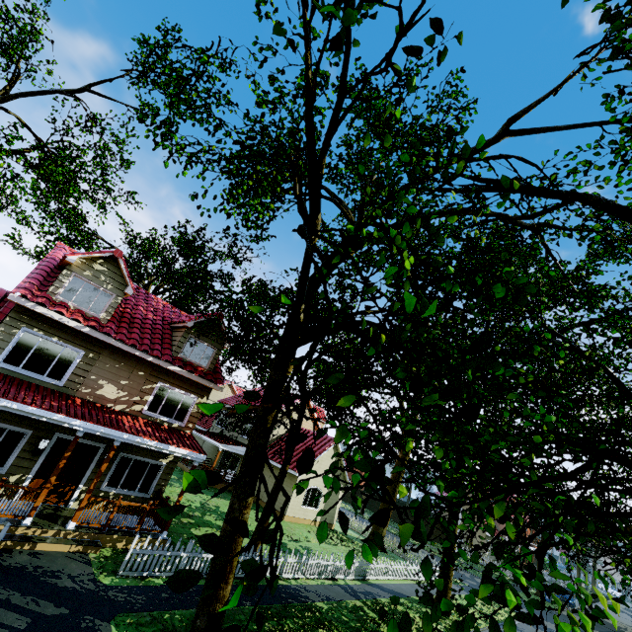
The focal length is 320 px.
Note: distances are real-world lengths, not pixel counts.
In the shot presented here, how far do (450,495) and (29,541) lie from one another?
11.7 metres

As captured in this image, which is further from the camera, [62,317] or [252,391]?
[62,317]

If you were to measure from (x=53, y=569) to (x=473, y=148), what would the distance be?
17.1 meters

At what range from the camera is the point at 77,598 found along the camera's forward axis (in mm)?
7922

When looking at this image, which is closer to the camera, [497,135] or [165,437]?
[497,135]

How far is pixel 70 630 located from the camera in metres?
6.94

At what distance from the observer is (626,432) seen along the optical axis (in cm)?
1446

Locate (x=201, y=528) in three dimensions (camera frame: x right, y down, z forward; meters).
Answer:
(-5.59, 10.42, 15.48)

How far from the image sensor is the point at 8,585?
24.7 feet

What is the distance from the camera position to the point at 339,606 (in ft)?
42.5

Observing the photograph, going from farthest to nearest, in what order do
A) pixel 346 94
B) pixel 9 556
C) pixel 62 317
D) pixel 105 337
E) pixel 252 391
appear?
pixel 105 337 > pixel 62 317 > pixel 9 556 > pixel 346 94 > pixel 252 391

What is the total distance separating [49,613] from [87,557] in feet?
9.03

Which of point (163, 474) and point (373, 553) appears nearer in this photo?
point (373, 553)

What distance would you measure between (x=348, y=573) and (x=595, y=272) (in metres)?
18.7

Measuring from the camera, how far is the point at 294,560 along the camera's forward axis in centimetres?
1396

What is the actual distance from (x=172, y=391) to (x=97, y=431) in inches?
149

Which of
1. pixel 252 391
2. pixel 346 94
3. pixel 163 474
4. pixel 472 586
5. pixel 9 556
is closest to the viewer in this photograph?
pixel 252 391

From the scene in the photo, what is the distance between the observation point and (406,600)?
54.2 ft

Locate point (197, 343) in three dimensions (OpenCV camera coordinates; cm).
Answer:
(-523, 119, 1389)

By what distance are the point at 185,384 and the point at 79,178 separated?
26.8m

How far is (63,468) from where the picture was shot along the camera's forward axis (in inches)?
452

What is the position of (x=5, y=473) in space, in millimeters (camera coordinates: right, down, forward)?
(-10197, 5171, 10375)

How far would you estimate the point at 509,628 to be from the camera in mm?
2676
